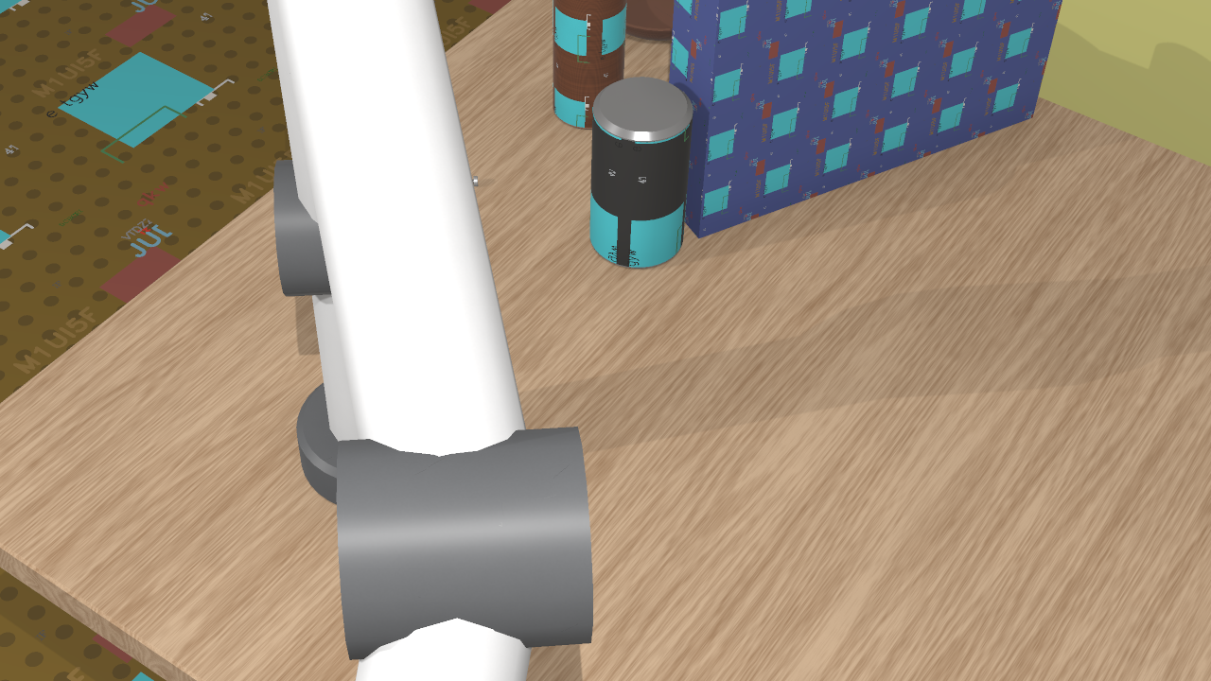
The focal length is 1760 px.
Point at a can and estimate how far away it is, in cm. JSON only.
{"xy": [640, 171], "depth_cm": 115.6}
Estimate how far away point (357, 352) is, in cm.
59.5
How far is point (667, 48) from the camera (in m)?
1.40
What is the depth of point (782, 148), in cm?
122.7
